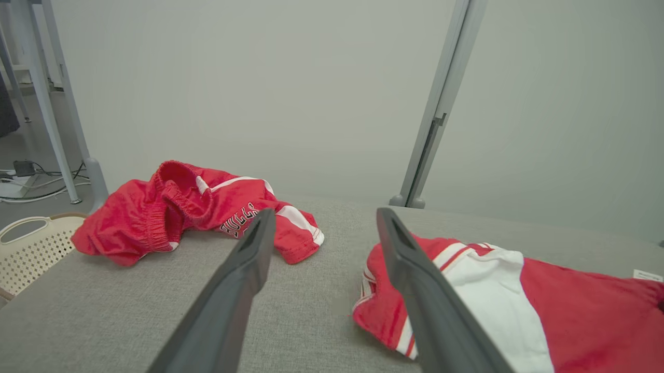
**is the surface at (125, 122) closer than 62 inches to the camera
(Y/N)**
Y.

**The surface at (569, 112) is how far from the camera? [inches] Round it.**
26 inches.

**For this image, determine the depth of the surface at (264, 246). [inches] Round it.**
3 inches.

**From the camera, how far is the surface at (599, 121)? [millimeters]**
675 millimeters.

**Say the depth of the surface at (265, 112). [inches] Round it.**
27 inches.

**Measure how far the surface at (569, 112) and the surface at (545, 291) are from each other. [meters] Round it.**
0.69 meters.

